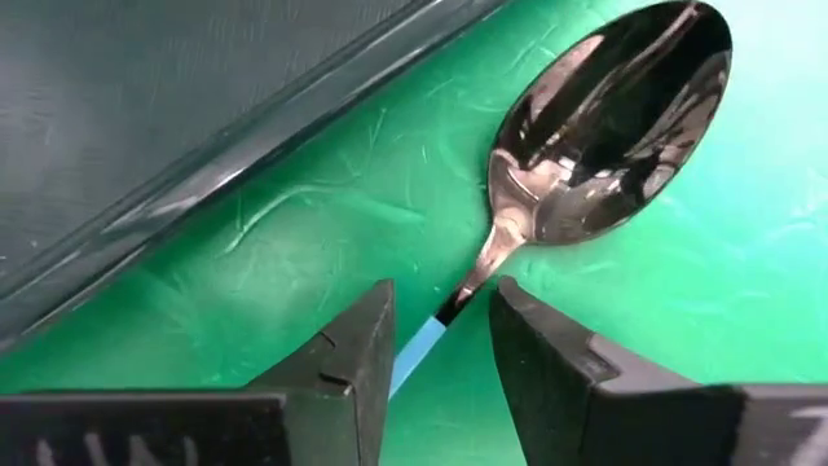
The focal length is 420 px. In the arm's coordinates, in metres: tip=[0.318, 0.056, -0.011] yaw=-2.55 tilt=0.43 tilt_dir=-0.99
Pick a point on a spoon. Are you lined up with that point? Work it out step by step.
Spoon: pixel (602, 123)
Going straight down, the gripper lands at: (452, 302)
Gap right in the image ≈ 0.036 m
Gap up in the image ≈ 0.045 m
Image right, in the arm's axes = (cos(yaw), sin(yaw)) = (cos(-2.55), sin(-2.55)) = (-0.830, -0.558)
Image up, in the arm's axes = (-sin(yaw), cos(yaw)) = (0.558, -0.830)
Move = gap right × image right + gap up × image up = 0.036 × (-0.830, -0.558) + 0.045 × (0.558, -0.830) = (-0.005, -0.057) m
Target = tip + move = (0.318, 0.056) + (-0.005, -0.057) = (0.313, -0.001) m
Distance to move = √((-0.005)² + (-0.057)²) = 0.057 m
Lined up (within 0.02 m)? 0.057 ≥ 0.02, so no
